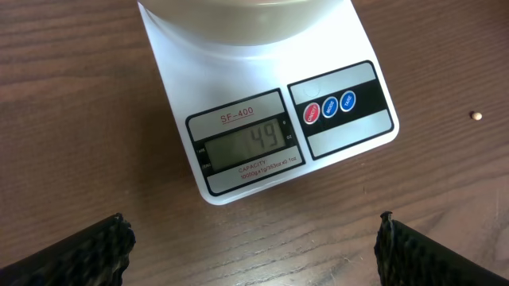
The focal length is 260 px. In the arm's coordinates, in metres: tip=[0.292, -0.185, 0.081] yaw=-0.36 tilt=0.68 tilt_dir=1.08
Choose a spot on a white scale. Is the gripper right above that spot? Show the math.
White scale: at (281, 103)
Going straight down, the gripper lands at: (241, 217)
Offset right in the image ≈ 0.025 m
Offset up in the image ≈ 0.077 m
Image right, in the arm's axes = (cos(yaw), sin(yaw)) = (cos(-0.36), sin(-0.36)) = (0.936, -0.352)
Image up, in the arm's axes = (-sin(yaw), cos(yaw)) = (0.352, 0.936)
Move = offset right × image right + offset up × image up = 0.025 × (0.936, -0.352) + 0.077 × (0.352, 0.936) = (0.051, 0.063) m
Goal = tip + move = (0.292, -0.185) + (0.051, 0.063) = (0.343, -0.122) m
Length of the move = √(0.051² + 0.063²) = 0.081 m
Lined up (within 0.02 m)? 0.081 ≥ 0.02, so no
